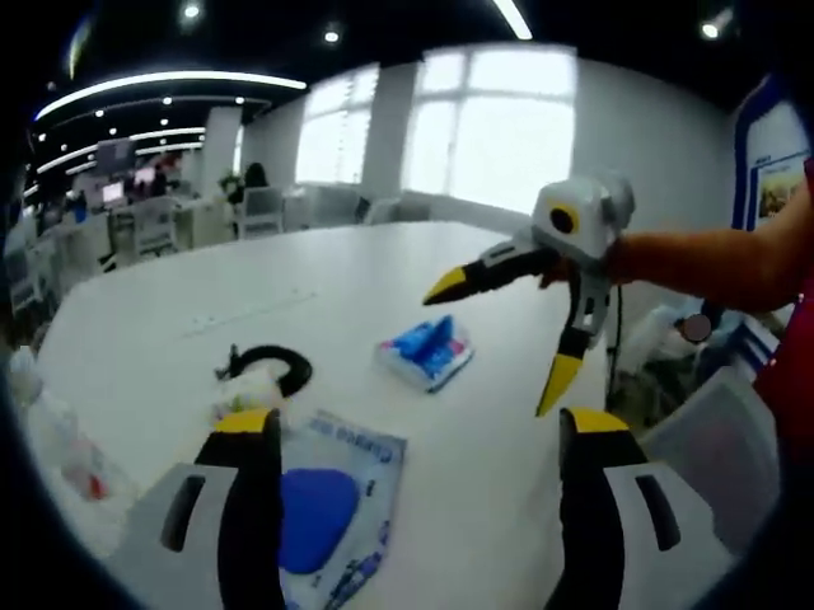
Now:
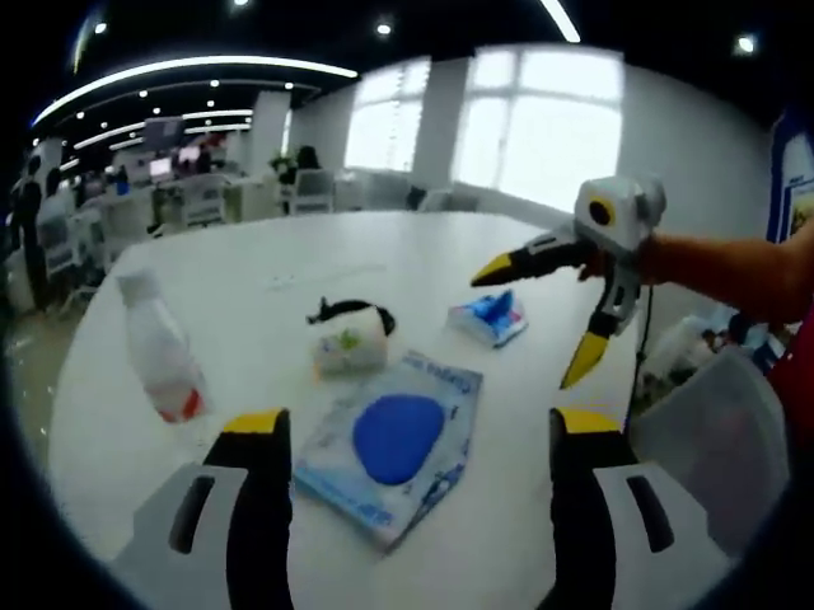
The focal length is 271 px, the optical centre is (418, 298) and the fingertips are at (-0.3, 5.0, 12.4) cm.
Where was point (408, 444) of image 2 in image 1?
[317, 527]
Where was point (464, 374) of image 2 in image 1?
[383, 439]
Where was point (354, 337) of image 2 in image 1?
[246, 404]
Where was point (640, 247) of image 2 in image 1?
[607, 252]
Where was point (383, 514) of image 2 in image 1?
[292, 603]
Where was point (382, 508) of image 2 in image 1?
[290, 599]
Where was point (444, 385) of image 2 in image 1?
[359, 454]
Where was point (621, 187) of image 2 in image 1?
[583, 191]
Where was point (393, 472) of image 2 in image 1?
[300, 559]
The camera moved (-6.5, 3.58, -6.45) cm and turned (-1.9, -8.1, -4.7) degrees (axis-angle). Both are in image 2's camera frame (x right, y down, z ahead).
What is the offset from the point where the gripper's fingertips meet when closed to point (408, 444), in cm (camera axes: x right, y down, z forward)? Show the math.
Match in image 1: (317, 527)
Lens distortion: too large to triangulate
Depth by eye ≈ 22.0 cm
Right of the camera ≈ -0.8 cm
Down from the camera ≈ 13.3 cm
From the fingertips = (right, down, depth) - fingertips = (-0.8, 13.3, 22.0) - (-0.3, 5.0, 12.4) = (-0.5, 8.3, 9.6) cm
Between the fingers? no
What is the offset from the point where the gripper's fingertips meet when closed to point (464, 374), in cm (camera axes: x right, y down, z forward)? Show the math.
Match in image 1: (383, 439)
Lens distortion: too large to triangulate
Depth by eye ≈ 30.3 cm
Right of the camera ≈ 5.4 cm
Down from the camera ≈ 8.9 cm
From the fingertips = (right, down, depth) - fingertips = (5.4, 8.9, 30.3) - (-0.3, 5.0, 12.4) = (5.7, 3.9, 17.9) cm
Between the fingers? no
